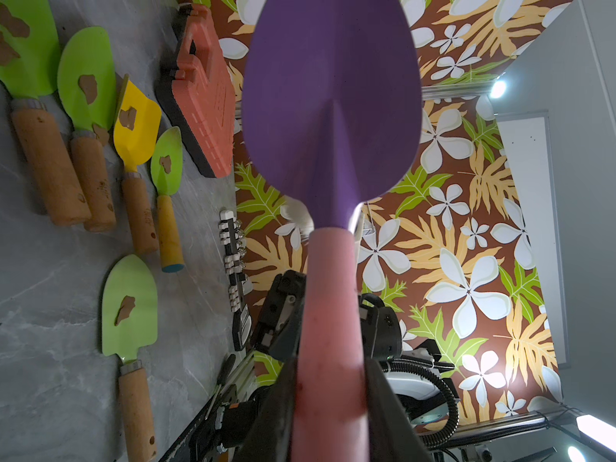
Question: How much larger is the depth of the spot at (195, 51) than that of the spot at (79, 339) (cm)? Just the number.
Answer: 26.0

Question: In the actual world, the spot at (221, 359) is how far from the spot at (195, 51) (cm)? Just the number.
Answer: 56.6

Question: Tell me: the spot at (89, 38) or the spot at (221, 359), which is nearer the camera?
Answer: spot at (89, 38)

Question: For the spot at (91, 296) and the spot at (461, 285), which is farther from the camera?
Answer: spot at (461, 285)

Question: Roughly how far is the spot at (379, 437) from the spot at (79, 339) in the actual scene (cm)? Just the number.
Answer: 28.1

Question: Depth of the spot at (379, 437) from the viewer (cm)? Just the number.
Answer: 6.5

